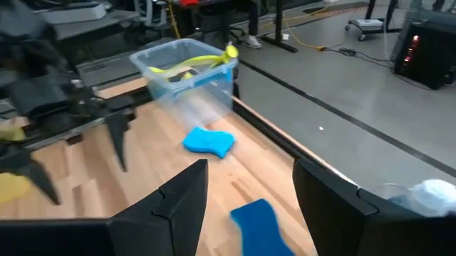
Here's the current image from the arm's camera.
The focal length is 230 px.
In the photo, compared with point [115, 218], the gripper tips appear higher.
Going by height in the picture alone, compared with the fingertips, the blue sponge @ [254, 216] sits lower.
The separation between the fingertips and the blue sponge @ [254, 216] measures 28.8 centimetres.
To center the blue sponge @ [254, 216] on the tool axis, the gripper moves 2.4 centimetres to the right and 20.6 centimetres down.
